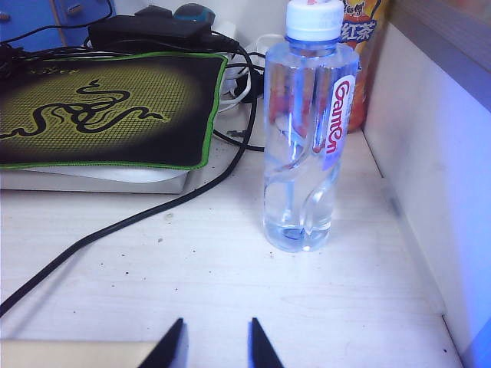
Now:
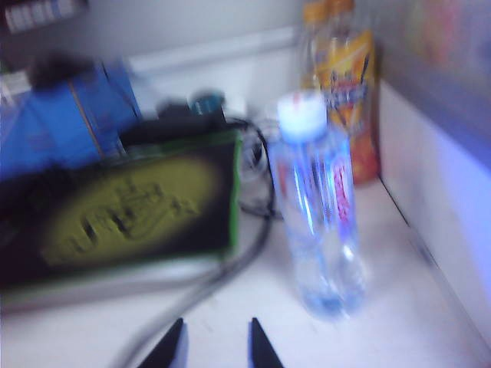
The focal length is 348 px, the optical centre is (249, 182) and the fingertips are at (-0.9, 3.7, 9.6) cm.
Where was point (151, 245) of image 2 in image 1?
[108, 144]
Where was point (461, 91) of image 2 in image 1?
[485, 34]
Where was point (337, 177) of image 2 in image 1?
[338, 98]
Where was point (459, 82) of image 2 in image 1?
[482, 24]
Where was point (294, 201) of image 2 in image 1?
[283, 120]
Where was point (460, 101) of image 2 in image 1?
[481, 44]
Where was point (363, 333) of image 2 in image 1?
[320, 268]
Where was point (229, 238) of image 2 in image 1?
[201, 154]
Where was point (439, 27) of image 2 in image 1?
out of view
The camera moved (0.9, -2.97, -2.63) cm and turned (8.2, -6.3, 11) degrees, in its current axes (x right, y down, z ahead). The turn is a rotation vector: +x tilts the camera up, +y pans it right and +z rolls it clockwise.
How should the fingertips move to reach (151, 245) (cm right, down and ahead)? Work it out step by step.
Same point in image 1: (108, 144)
Lens distortion: small
Without the rotation = (108, 144) rotated by (-8.2, 6.3, -11) degrees = (151, 217)
Parallax in y = 217 - 245 = -28 px
Pixels from centre = 217 - 182 = 35 px
Depth = (focal length · move down - pixels from centre · move ahead) / parallax = (348 · (-2.97) - 35 · (-2.63)) / (-28) = (-1033.56 - (-92.05)) / (-28) = -941.51 / (-28) = 33.6 cm
Right of the camera = (x - centre x) · depth / focal length = (151 - 249) · 33.6 / 348 = -9.5 cm
Down from the camera = (y - centre y) · depth / focal length = (245 - 182) · 33.6 / 348 = 6.1 cm
Offset = (right, down, depth) - fingertips = (-9.5, 6.1, 33.6) - (-0.9, 3.7, 9.6) = (-8.6, 2.4, 24.0) cm
Would the fingertips close on that exact spot? no
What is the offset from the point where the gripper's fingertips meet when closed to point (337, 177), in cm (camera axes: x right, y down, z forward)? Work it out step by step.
Same point in image 1: (338, 98)
Lens distortion: small
Without the rotation = (338, 98) rotated by (-8.2, 6.3, -11) degrees = (364, 128)
Parallax in y = 128 - 177 = -49 px
Pixels from centre = 128 - 182 = -54 px
Depth = (focal length · move down - pixels from centre · move ahead) / parallax = (348 · (-2.97) - (-54) · (-2.63)) / (-49) = (-1033.56 - 142.02) / (-49) = -1175.58 / (-49) = 24.0 cm
Right of the camera = (x - centre x) · depth / focal length = (337 - 249) · 24.0 / 348 = 6.1 cm
Down from the camera = (y - centre y) · depth / focal length = (177 - 182) · 24.0 / 348 = -0.3 cm
Offset = (right, down, depth) - fingertips = (6.1, -0.3, 24.0) - (-0.9, 3.7, 9.6) = (7.0, -4.0, 14.4) cm
Would the fingertips close on that exact spot? no
